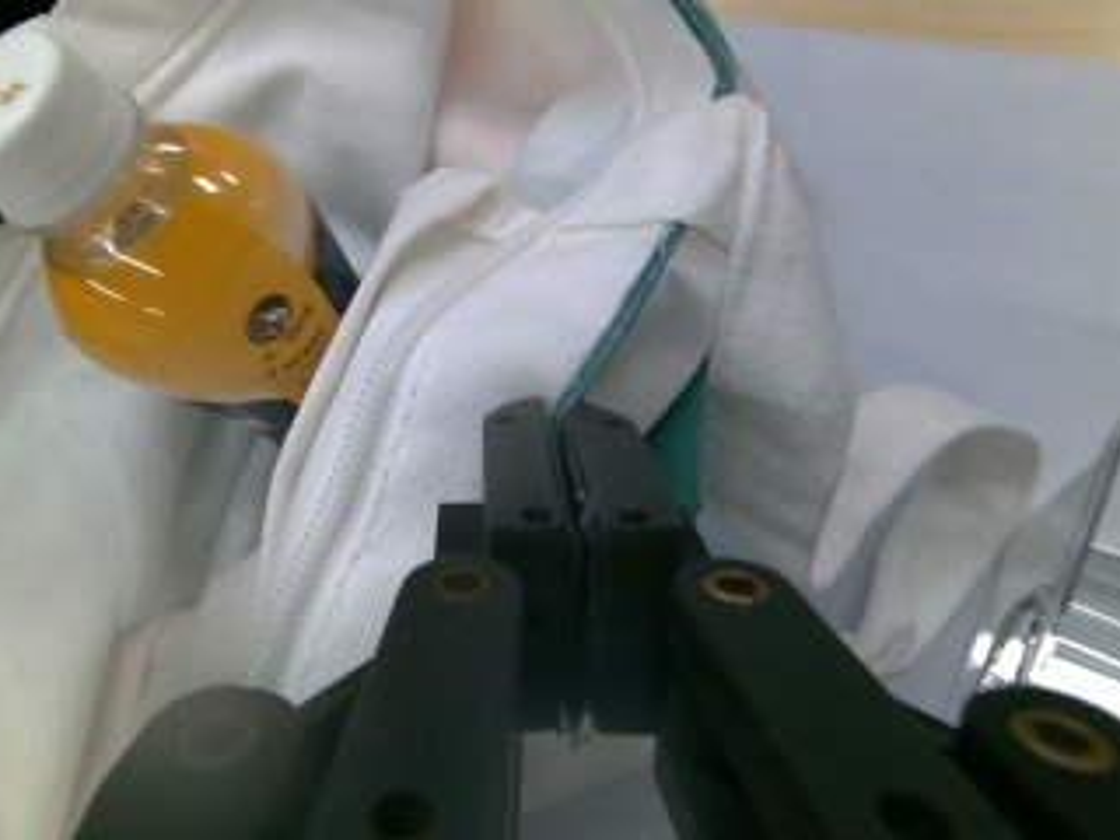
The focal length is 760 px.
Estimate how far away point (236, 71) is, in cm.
20.6
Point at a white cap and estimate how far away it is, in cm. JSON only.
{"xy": [29, 124], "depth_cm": 12.3}
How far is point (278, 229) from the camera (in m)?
0.154
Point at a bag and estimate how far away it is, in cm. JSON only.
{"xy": [57, 554], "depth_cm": 23.5}
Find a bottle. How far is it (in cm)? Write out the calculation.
Location: (201, 274)
Edge pixels: (71, 339), (182, 124)
Span in pixels = sqrt((182 - 71)**2 + (339 - 124)**2) = 242 px
Physical span ~ 4.9 cm
Distance from the camera = focal length * physical span / span in pixels = 760 * 4.9 / 242 = 15.4 cm
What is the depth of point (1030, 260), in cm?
22.3
